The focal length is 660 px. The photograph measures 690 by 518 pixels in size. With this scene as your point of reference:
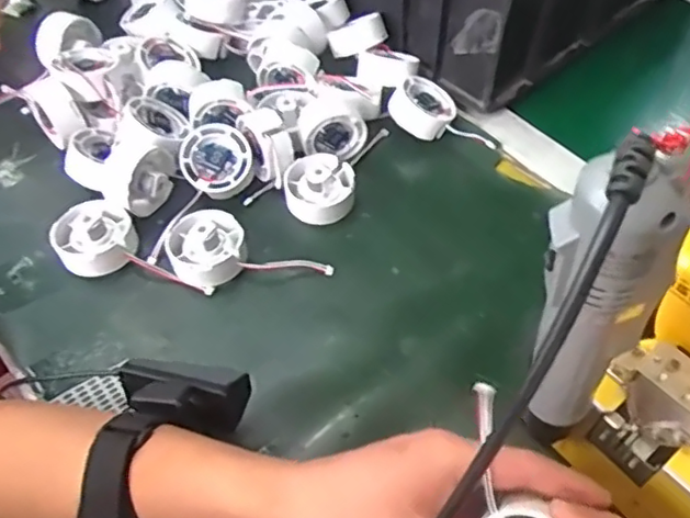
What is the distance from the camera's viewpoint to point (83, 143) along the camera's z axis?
52.9 cm

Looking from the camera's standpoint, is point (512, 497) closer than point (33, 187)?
Yes

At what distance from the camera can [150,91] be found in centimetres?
56.0

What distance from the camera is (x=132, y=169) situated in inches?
19.87

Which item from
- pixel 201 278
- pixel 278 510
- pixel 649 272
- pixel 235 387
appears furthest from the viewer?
pixel 201 278

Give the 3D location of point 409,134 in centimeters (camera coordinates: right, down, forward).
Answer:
(5.7, -10.9, 57.3)

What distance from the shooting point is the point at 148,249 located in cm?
49.9

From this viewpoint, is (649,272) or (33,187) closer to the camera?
(649,272)

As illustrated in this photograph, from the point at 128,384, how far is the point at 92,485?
69 millimetres

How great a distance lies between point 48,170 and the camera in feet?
1.857

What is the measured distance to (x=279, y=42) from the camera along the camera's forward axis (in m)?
0.614

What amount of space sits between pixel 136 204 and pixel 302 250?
134 millimetres

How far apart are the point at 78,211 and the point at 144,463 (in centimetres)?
23.8

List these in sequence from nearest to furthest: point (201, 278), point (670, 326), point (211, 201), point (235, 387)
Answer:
point (670, 326) < point (235, 387) < point (201, 278) < point (211, 201)

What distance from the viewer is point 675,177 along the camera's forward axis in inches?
7.76

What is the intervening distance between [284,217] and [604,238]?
37.0 centimetres

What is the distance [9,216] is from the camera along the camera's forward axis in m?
0.530

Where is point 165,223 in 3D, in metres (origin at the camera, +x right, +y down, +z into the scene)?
(-0.137, -0.027, 0.510)

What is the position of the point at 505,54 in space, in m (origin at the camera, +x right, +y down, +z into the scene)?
(0.134, -0.171, 0.545)

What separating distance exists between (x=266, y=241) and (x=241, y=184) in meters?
0.058

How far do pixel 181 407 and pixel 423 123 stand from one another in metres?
0.314

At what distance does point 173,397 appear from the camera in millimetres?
367

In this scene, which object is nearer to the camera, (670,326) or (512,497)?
(512,497)
